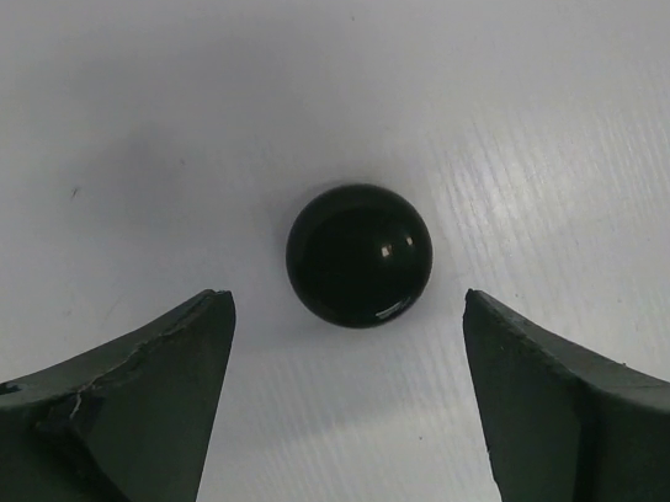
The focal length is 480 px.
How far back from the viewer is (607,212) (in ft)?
0.563

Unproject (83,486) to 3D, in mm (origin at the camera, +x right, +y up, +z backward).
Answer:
(-37, -34, -71)

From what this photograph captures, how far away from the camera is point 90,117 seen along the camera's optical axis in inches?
6.58

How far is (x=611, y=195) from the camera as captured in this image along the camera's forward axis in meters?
0.171

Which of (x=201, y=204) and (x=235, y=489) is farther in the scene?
(x=235, y=489)

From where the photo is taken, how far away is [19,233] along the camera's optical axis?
0.574 ft

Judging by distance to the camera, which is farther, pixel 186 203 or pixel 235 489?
pixel 235 489

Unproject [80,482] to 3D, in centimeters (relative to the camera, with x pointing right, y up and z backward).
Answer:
(-3.7, -3.3, -7.0)

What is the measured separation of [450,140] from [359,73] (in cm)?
3.9

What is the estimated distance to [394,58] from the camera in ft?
0.534

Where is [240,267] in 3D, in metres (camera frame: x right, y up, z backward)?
(-0.034, -0.006, -0.177)

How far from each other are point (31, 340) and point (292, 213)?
110mm

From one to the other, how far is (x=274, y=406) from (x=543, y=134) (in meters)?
0.141

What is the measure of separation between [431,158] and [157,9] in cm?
10.6

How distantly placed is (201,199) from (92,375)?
9.9 centimetres

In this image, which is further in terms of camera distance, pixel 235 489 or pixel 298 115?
pixel 235 489

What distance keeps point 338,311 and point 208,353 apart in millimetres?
48

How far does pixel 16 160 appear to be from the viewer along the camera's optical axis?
0.170 meters

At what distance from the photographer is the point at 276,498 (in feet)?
0.637

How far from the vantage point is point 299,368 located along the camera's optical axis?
0.603 ft

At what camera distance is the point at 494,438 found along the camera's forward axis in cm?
11.5
